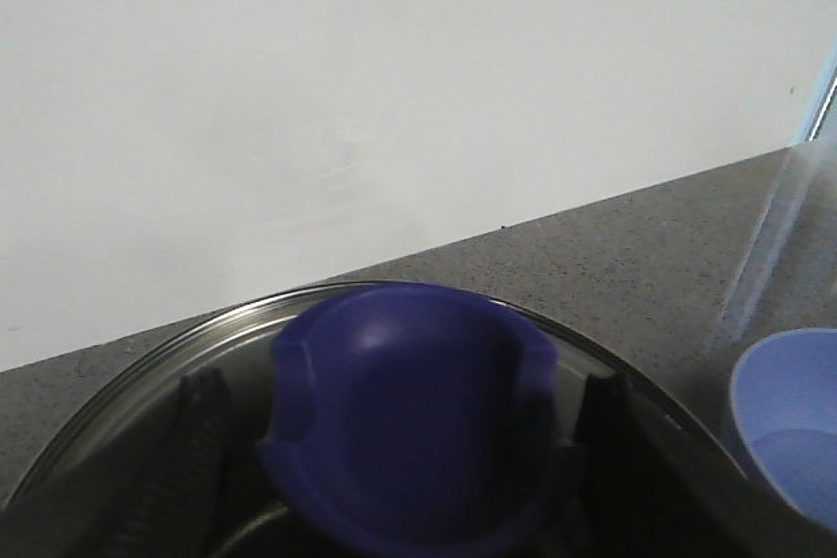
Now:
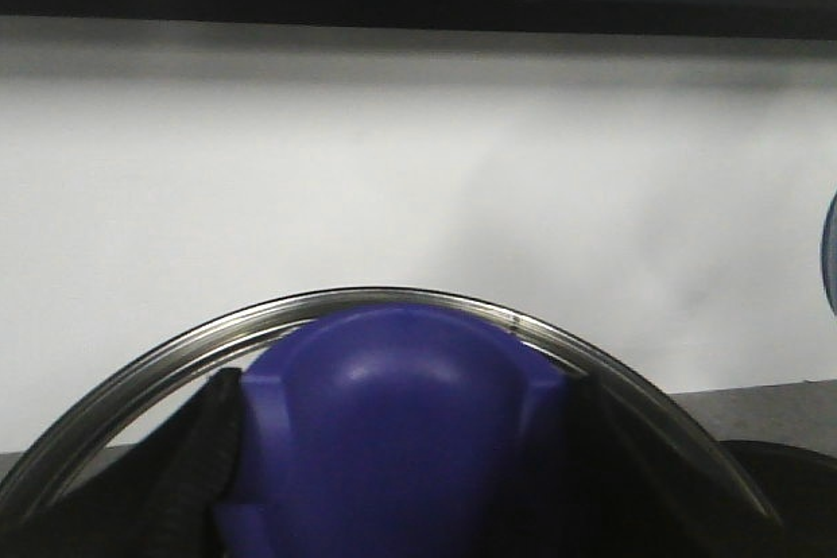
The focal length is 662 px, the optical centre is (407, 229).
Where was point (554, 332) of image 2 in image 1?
moved
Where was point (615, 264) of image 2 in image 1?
[218, 106]
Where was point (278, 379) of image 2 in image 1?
moved
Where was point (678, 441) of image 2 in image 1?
on the gripper
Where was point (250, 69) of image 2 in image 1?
out of view
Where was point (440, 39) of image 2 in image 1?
out of view
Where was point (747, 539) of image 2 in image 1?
on the gripper
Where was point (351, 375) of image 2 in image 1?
moved
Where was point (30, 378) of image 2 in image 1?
out of view
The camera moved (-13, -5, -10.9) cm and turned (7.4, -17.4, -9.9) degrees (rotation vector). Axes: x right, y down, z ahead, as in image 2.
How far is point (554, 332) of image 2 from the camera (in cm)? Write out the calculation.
Match in image 1: it moved, so can't triangulate
Depth ≈ 19.0 cm
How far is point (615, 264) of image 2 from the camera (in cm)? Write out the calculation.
Match in image 1: (218, 106)
Lens distortion: small
Corrected for the turn = (218, 106) rotated by (-7.4, 17.4, 9.9) degrees = (440, 184)
Parallax in x = 440 - 615 = -175 px
Pixels from centre = 440 - 407 = 33 px
Depth = (focal length * move right - pixels from centre * move ahead) / parallax = (662 * (-13) - 33 * (-10.9)) / (-175) = (-8606 - (-359.7)) / (-175) = -8246.3 / (-175) = 47.1 cm
